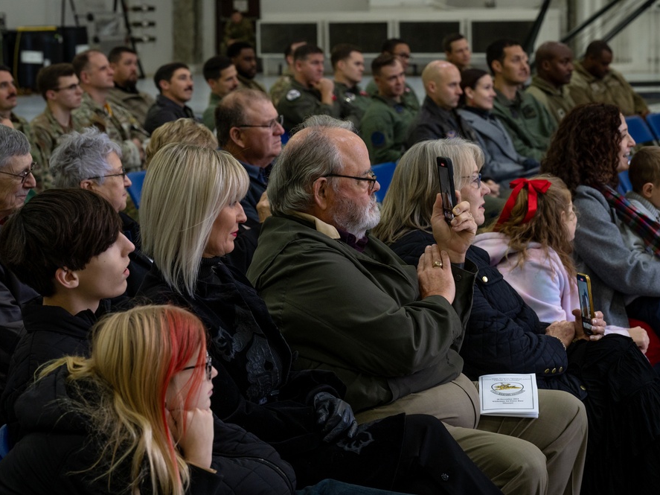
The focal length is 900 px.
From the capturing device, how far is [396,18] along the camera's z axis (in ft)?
55.6

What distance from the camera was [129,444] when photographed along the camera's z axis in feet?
4.70

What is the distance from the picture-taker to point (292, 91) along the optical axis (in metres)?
6.88

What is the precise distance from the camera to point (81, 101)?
584cm

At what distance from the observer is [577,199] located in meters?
3.48

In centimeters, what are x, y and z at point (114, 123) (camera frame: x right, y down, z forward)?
(-146, -85, 611)

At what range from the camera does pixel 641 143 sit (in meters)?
6.45

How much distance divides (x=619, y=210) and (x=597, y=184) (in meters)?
0.13

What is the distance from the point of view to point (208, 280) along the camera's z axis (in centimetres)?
210

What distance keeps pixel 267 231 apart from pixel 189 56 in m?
16.9

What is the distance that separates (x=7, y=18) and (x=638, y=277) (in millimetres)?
15754

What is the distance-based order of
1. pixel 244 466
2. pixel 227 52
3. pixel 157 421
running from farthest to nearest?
pixel 227 52 → pixel 244 466 → pixel 157 421

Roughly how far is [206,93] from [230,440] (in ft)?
41.7

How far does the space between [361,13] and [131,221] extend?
584 inches

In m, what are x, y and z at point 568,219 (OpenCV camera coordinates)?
(0.82, -0.10, 3.09)

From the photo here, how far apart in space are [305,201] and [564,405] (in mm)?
902

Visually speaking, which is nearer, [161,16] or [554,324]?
[554,324]

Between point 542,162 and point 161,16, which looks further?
point 161,16

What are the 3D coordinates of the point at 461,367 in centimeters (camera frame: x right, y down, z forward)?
(36, 33, 244)

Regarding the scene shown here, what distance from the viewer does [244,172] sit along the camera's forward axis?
2.20 meters

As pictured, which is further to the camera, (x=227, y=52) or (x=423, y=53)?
(x=423, y=53)

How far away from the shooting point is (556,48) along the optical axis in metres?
7.03

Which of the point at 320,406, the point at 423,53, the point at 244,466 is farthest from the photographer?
the point at 423,53
